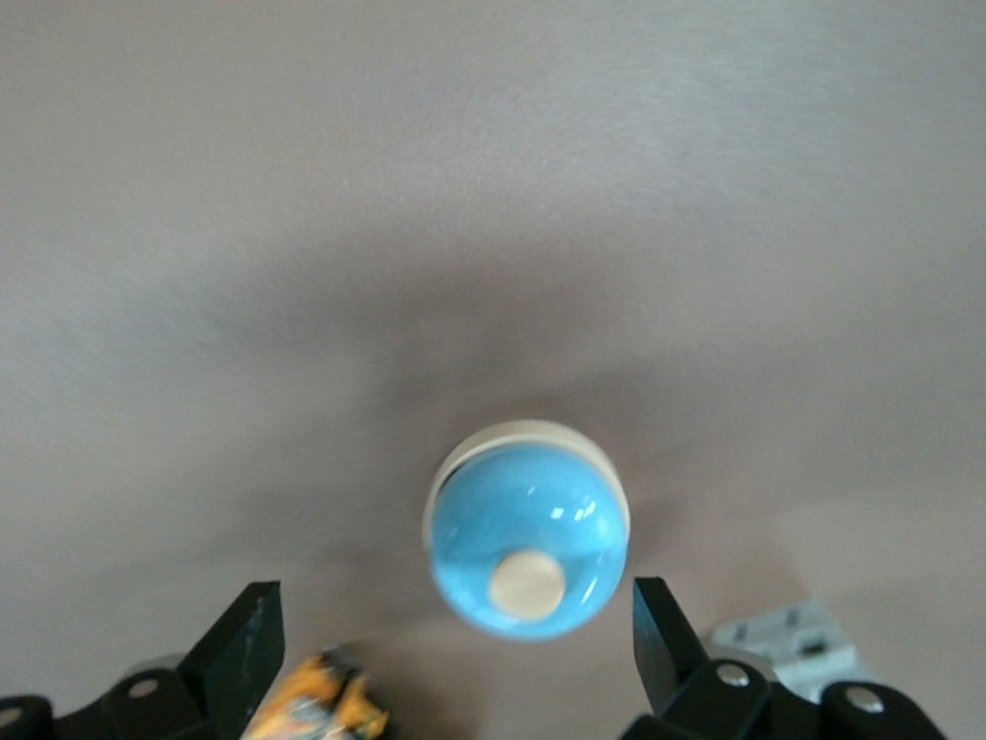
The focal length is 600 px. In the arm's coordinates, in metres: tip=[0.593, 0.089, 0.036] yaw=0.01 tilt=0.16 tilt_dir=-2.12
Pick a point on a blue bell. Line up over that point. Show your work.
Blue bell: at (529, 532)
Going straight down, the gripper lands at: (457, 589)
Offset right in the image ≈ 0.020 m
Offset up in the image ≈ 0.019 m
Image right, in the arm's axes = (cos(yaw), sin(yaw)) = (cos(0.01), sin(0.01)) = (1.000, 0.010)
Image up, in the arm's axes = (-sin(yaw), cos(yaw)) = (-0.010, 1.000)
Move = offset right · image right + offset up · image up = 0.020 · (1.000, 0.010) + 0.019 · (-0.010, 1.000) = (0.020, 0.019) m
Target = tip + move = (0.593, 0.089) + (0.020, 0.019) = (0.613, 0.108) m
Length of the move = √(0.020² + 0.019²) = 0.028 m
Lined up before the move (within 0.02 m)? 0.028 ≥ 0.02, so no
